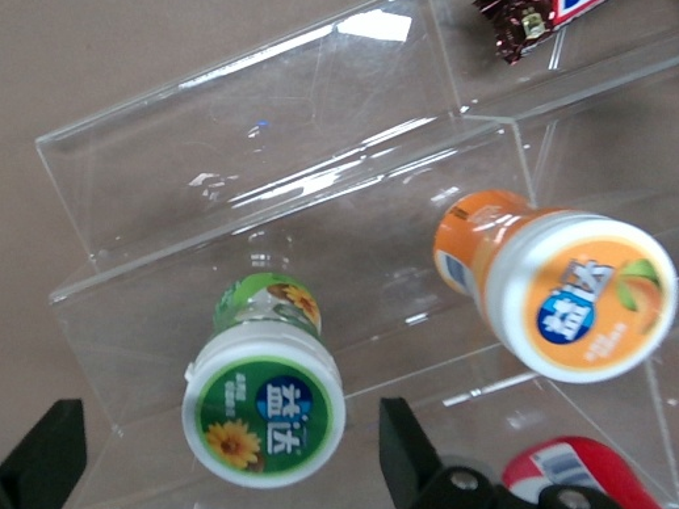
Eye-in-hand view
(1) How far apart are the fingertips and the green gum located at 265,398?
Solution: Roughly 0.5 inches.
